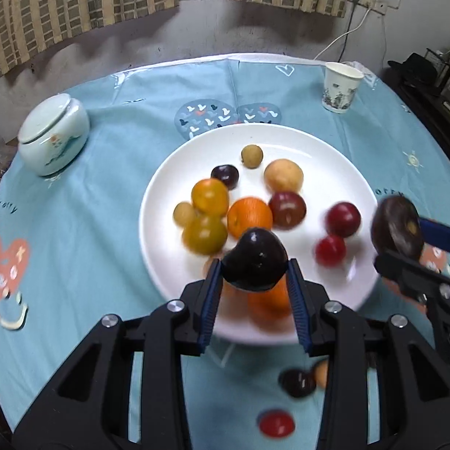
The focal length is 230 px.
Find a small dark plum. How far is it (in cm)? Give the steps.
Location: (225, 176)
Edge pixels: (215, 166), (237, 182)
Size in the image = sqrt((237 - 215)^2 + (182 - 166)^2) = 27 px
True size: about 3.0 cm
Distance from the camera = focal length * true size / size in the image = 230 * 3.0 / 27 = 25.6 cm
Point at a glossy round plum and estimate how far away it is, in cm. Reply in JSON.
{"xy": [255, 266], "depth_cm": 10.7}
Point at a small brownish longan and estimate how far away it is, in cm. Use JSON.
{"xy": [252, 156], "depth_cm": 26.1}
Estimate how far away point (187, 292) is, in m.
0.091
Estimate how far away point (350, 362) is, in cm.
5.0
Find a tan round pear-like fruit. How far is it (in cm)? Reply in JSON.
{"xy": [283, 175], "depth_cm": 23.6}
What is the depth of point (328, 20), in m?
0.708
